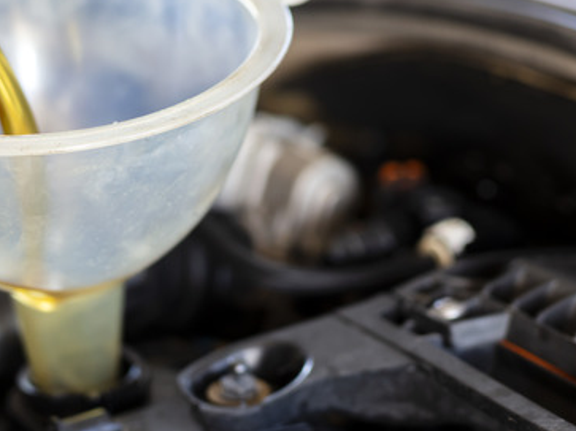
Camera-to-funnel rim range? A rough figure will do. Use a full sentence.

The distance between the lens and the funnel rim is 46 cm.

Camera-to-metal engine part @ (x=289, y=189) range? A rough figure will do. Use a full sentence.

The distance between the lens and the metal engine part @ (x=289, y=189) is 65 cm.

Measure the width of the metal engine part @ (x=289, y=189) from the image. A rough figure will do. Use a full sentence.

To fit around the metal engine part @ (x=289, y=189), the fingers should spread 6 cm.

